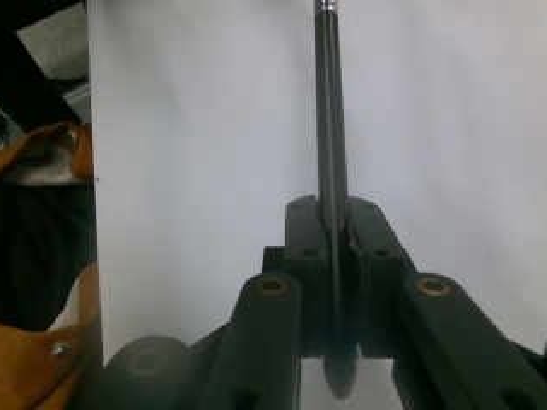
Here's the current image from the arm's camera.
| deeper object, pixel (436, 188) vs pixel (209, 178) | Pixel (209, 178). |
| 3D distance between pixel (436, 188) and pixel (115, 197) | 15.4 centimeters. |
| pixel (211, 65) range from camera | 21.5 centimeters. |
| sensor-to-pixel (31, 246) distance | 27.1 centimeters. |
